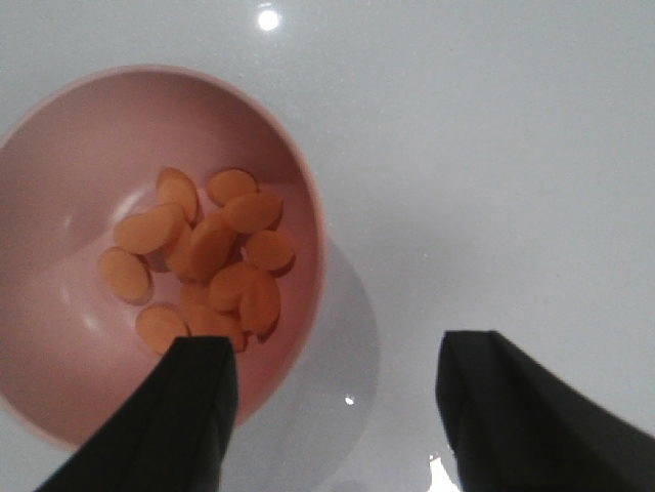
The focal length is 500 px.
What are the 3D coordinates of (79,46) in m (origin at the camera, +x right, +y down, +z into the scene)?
(-0.120, -0.092, 0.249)

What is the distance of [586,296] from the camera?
214 mm

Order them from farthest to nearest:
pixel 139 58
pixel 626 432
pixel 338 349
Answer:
1. pixel 139 58
2. pixel 338 349
3. pixel 626 432

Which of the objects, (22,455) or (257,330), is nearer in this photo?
(257,330)

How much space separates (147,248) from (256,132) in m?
0.07

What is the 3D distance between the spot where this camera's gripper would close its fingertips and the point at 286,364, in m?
0.06

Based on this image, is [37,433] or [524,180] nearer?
[37,433]

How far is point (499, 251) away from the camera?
0.22m

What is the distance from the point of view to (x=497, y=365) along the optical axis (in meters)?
0.10

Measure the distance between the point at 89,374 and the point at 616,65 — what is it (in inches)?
10.23

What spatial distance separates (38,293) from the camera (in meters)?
0.21

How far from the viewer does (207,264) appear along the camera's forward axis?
0.22m

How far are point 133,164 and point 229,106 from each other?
0.184 feet

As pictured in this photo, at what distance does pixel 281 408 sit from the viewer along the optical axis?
220 millimetres

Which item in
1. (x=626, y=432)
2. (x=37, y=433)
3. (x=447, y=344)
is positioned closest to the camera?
(x=626, y=432)

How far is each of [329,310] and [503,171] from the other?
9.8 centimetres

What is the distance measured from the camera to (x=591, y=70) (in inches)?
8.88

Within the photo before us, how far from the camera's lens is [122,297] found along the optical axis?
8.84 inches

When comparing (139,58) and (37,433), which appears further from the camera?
(139,58)

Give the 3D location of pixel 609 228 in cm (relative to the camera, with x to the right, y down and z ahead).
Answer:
(12.1, -0.3, 21.7)

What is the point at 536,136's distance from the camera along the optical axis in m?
0.22

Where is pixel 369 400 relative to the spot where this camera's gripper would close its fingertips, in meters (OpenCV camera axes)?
(0.017, 0.040, 0.102)

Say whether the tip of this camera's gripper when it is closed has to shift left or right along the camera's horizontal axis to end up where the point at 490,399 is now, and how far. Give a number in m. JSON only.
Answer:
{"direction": "right", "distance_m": 0.028}

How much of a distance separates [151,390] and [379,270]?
14.5 centimetres

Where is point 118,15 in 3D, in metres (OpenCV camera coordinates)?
(-0.101, -0.107, 0.249)

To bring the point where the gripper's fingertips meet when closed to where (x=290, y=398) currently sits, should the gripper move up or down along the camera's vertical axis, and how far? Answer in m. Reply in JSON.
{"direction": "down", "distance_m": 0.039}
